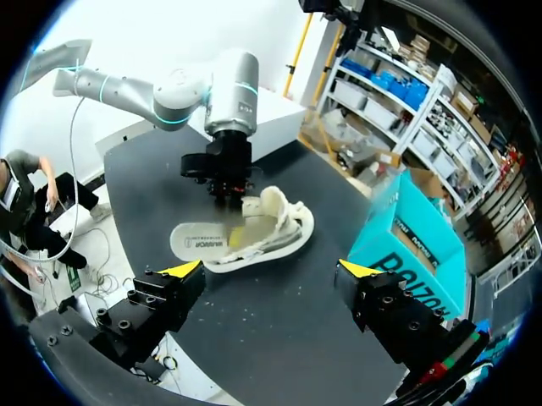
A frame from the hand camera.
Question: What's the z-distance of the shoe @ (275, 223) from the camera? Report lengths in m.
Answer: I'd estimate 0.348 m.

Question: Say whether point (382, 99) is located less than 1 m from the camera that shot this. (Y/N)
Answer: N

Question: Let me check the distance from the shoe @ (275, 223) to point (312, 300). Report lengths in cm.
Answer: 18.5 cm

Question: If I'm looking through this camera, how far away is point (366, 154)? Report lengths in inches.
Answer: Depth: 64.3 in.

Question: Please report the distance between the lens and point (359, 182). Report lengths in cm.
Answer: Close to 155.5 cm.

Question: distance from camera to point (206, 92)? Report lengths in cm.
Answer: 26.5 cm or so.

